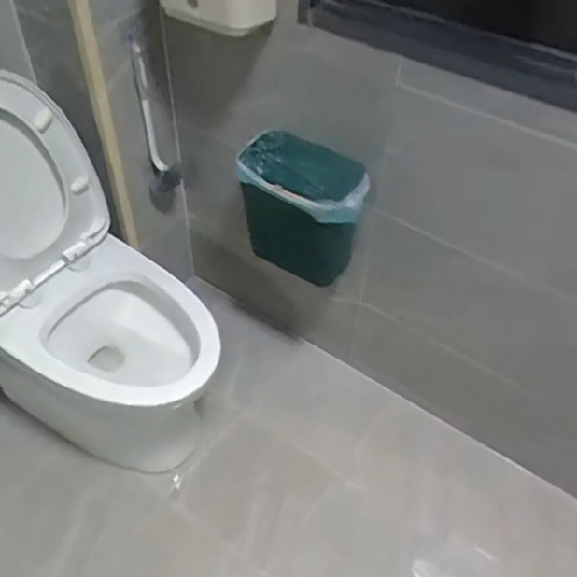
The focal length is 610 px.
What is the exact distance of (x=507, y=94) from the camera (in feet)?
3.461

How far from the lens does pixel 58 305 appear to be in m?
1.450

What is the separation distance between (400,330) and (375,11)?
0.845 m

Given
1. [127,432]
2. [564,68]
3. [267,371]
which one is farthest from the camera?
[267,371]

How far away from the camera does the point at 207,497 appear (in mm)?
1528

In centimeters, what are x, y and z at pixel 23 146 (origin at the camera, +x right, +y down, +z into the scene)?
(-52.4, -28.2, 121.3)

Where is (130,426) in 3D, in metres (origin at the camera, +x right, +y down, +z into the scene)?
(-0.400, 0.348, 1.550)

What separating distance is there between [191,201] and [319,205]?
616 millimetres

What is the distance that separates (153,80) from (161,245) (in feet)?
1.559

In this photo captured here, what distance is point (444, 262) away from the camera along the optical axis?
140.4 centimetres

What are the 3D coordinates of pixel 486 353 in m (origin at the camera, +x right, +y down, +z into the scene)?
(0.478, 0.156, 1.477)

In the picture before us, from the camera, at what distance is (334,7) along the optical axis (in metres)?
1.070

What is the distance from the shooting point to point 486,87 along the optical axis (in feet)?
3.450

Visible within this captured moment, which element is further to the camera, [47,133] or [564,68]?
[47,133]

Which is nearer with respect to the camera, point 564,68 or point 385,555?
point 564,68

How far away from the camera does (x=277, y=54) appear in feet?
3.991

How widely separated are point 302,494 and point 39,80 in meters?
1.187

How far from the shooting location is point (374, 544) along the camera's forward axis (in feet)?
5.021

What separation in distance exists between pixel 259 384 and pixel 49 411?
1.850ft

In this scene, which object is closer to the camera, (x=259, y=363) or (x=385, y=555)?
(x=385, y=555)

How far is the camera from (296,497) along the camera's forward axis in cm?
158.6

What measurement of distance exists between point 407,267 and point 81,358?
32.53 inches

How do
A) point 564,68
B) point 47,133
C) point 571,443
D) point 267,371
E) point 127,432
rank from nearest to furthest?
point 564,68
point 47,133
point 571,443
point 127,432
point 267,371
